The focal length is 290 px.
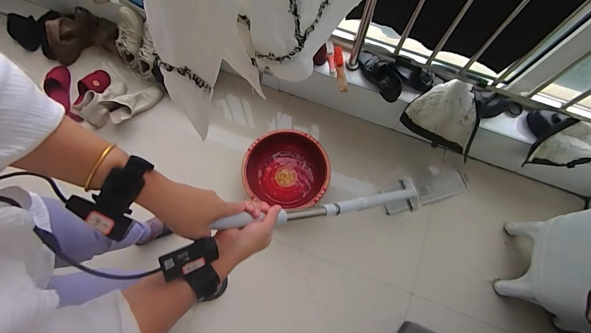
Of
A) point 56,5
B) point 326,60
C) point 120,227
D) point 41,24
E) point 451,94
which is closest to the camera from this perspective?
point 120,227

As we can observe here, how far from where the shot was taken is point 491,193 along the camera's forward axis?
1449 millimetres

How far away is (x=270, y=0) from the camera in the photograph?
27.8 cm

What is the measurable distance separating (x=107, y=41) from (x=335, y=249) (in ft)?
5.125

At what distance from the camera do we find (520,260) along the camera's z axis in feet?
4.337

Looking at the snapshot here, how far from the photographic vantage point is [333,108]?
152.6cm

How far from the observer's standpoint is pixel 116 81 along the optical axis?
1.590 metres

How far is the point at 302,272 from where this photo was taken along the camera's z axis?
129.6cm

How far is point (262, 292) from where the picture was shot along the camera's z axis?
1252mm

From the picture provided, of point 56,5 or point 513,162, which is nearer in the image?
point 513,162

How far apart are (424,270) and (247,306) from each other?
2.593 ft

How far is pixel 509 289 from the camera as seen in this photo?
121.5cm

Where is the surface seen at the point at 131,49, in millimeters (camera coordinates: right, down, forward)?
(-798, -567, 1429)

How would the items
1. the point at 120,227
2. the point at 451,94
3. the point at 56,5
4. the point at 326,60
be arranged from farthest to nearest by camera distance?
the point at 56,5 → the point at 326,60 → the point at 451,94 → the point at 120,227

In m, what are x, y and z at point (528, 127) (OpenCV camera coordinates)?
(1.001, -0.169, 1.263)

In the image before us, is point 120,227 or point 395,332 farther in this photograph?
point 395,332

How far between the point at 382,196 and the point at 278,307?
0.700 metres

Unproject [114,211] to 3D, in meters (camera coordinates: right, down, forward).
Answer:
(-0.208, 0.051, 0.338)

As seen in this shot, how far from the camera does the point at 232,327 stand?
1175 mm

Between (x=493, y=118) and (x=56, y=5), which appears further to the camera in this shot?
(x=56, y=5)

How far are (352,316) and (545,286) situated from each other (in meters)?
0.709

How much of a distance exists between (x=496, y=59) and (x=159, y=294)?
1.224m

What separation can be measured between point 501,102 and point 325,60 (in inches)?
29.91
